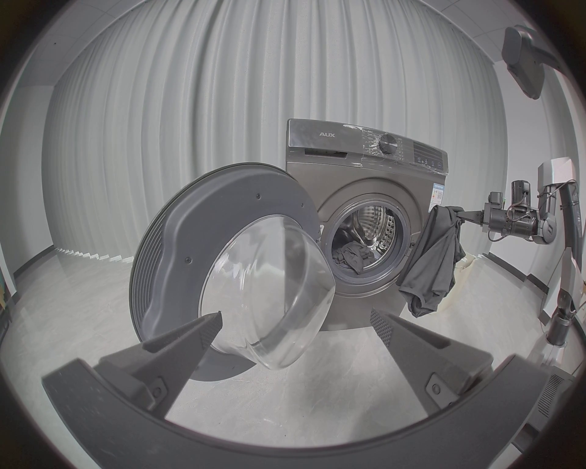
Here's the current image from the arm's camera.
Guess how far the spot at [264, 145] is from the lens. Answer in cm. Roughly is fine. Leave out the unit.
87
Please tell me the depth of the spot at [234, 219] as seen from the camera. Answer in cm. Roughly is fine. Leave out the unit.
20
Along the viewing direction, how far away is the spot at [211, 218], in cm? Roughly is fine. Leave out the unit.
18
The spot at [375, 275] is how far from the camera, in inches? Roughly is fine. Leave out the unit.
23
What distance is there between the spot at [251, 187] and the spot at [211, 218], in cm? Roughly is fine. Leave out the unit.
7
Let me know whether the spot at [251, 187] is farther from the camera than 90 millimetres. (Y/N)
Y
